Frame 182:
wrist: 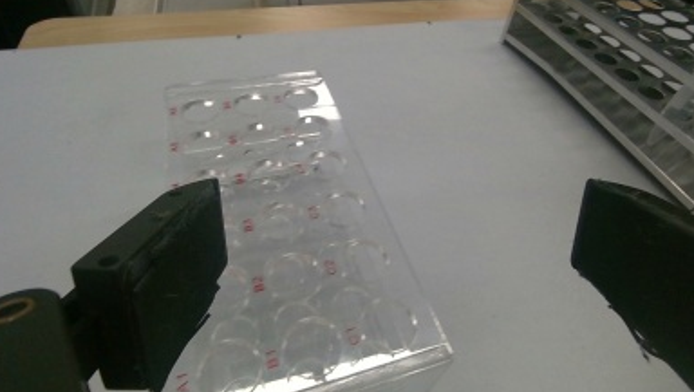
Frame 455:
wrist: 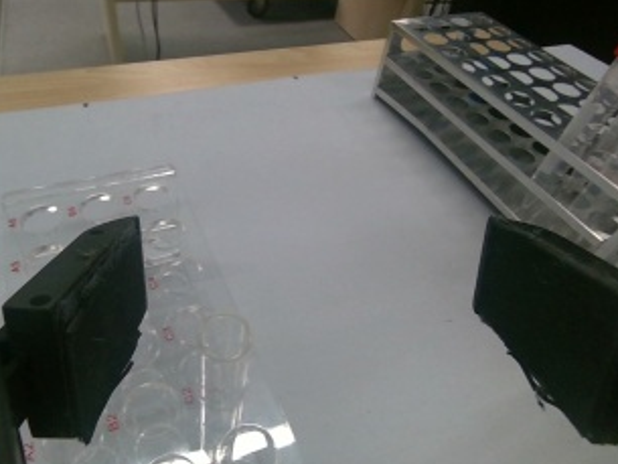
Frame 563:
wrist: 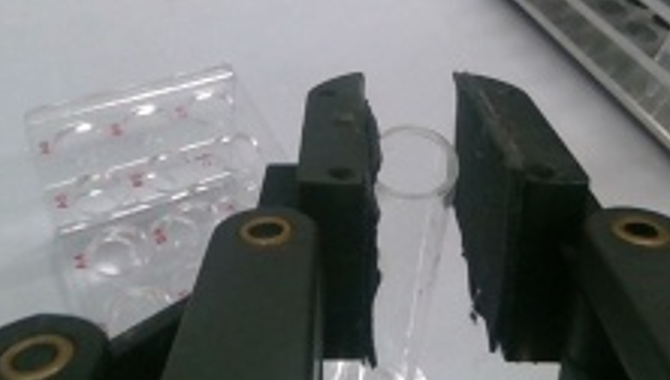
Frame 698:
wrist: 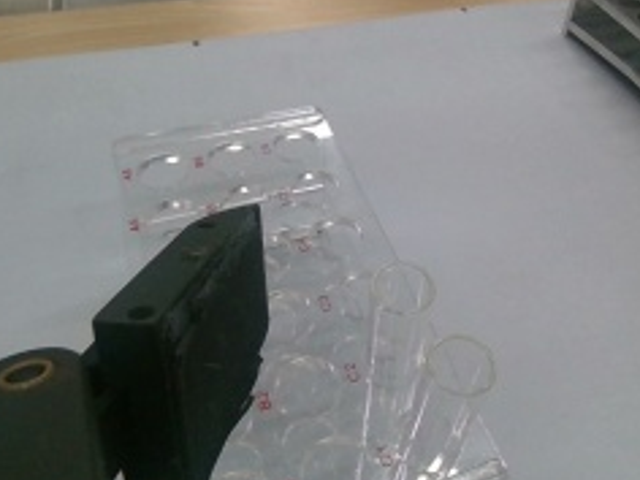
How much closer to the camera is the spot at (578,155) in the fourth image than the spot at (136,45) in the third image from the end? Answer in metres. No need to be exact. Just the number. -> 1.42
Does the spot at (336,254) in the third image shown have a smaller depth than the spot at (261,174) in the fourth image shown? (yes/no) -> Yes
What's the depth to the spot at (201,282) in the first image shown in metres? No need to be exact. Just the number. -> 0.08
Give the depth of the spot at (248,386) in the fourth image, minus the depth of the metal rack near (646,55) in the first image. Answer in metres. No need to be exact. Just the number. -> -0.17
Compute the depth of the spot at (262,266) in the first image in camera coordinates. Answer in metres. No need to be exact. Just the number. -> 0.13
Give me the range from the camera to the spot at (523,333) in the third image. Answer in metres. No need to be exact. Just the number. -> 0.09
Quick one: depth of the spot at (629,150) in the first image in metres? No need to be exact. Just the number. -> 0.28
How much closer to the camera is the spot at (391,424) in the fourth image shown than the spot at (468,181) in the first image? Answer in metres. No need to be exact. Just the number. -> 0.11
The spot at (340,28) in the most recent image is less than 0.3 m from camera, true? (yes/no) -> No
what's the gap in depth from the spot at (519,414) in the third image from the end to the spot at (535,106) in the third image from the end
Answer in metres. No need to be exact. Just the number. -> 0.08
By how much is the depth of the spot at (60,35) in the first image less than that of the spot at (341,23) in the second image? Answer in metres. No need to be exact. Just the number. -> 1.82
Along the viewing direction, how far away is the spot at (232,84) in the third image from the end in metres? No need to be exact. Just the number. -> 0.44
